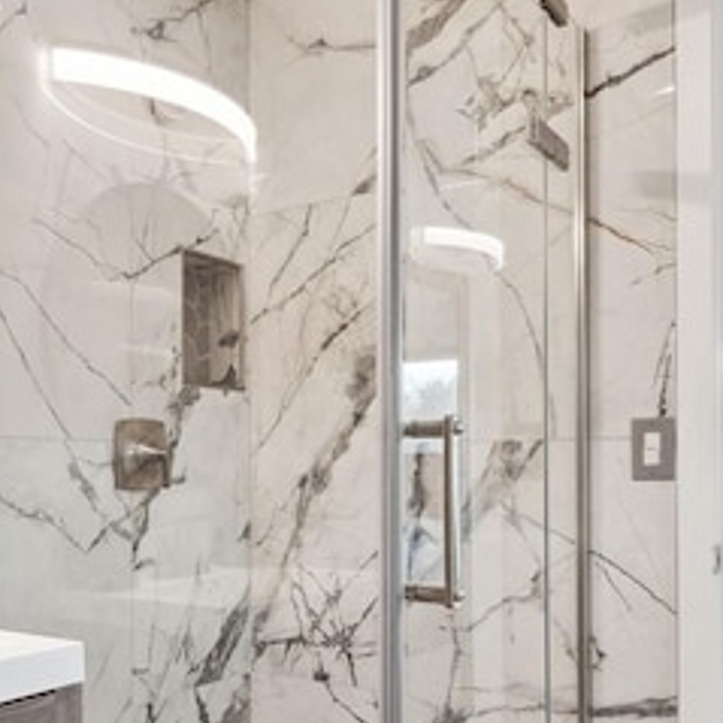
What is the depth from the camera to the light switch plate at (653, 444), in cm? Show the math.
Edges: (653, 416), (653, 482)
Actual span across the line of sight ≈ 13.8 cm
Apparent span = 482 - 416 = 66 px
Focal length ≈ 960 px
Depth = focal length · actual span / apparent span = 960 · 13.8 / 66 = 200.7 cm
